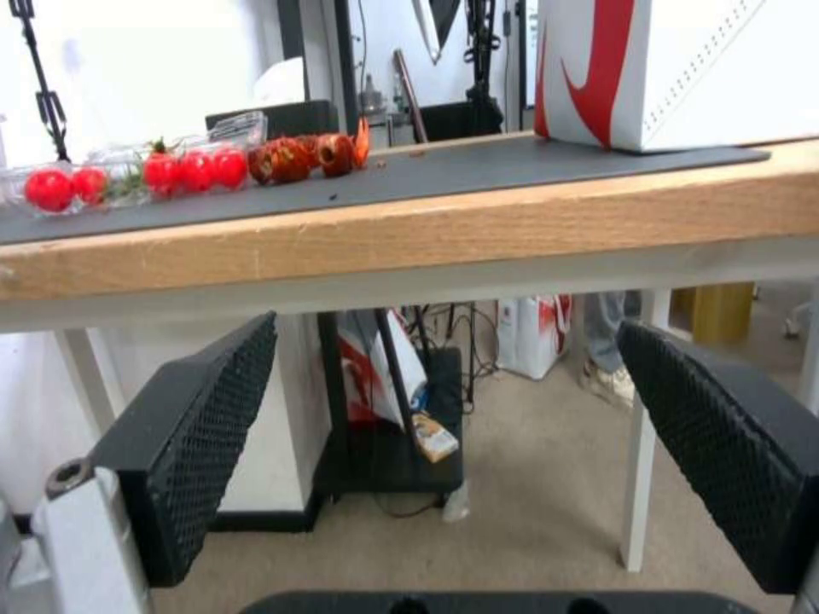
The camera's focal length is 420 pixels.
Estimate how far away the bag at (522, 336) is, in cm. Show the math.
Actual size ≈ 28.5 cm
Edge pixels: (497, 336), (566, 336)
Size in the image = 566 − 497 = 69 px
Depth = focal length × actual size / size in the image = 420 × 28.5 / 69 = 173.5 cm
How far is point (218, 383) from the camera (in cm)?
8.9
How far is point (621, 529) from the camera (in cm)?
106.7
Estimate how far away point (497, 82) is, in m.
2.367
